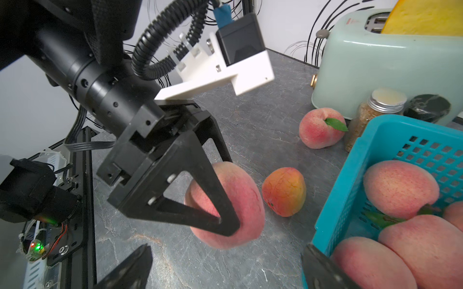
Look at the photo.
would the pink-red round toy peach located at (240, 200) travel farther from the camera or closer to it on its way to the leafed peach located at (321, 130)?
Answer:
farther
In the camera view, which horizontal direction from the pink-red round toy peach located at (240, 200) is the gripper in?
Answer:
left
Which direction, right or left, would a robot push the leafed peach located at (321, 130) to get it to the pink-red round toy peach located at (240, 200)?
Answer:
left
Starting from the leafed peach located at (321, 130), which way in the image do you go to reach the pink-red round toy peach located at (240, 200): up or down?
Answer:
down
